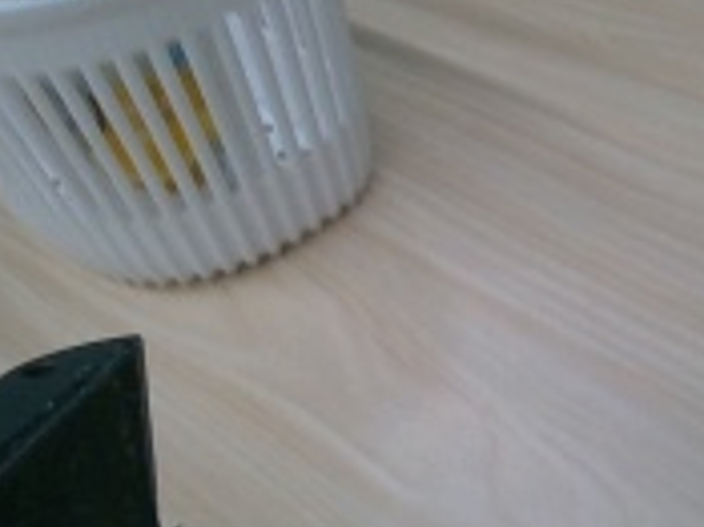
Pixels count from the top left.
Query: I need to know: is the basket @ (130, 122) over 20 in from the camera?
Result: no
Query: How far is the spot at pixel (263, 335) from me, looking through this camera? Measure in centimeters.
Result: around 26.4 cm
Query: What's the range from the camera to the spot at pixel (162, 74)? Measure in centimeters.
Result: around 22.9 cm
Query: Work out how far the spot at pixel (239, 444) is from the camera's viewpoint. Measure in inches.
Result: around 9.4 in
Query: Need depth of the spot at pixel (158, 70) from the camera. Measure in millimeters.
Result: around 228 mm
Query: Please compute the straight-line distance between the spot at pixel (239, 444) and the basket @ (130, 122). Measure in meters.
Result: around 0.089 m
